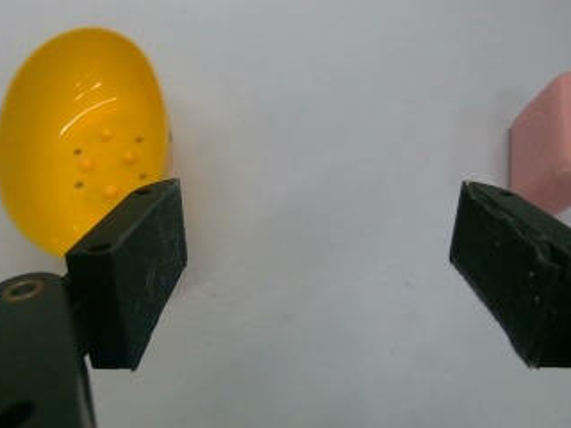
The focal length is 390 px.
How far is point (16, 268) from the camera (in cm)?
19.6
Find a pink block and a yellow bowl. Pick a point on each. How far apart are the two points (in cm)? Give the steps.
Pink block: at (566, 141), depth ~ 20.5 cm
Yellow bowl: at (81, 148), depth ~ 20.3 cm
Gap across the image ~ 25.8 cm
Depth gap = 20.5 - 20.3 = 0.2 cm
Total distance = sqrt(gap across the image**2 + depth gap**2) = sqrt(25.8**2 + 0.2**2) = 25.8 cm
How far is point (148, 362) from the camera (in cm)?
18.3
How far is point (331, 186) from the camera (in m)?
0.24
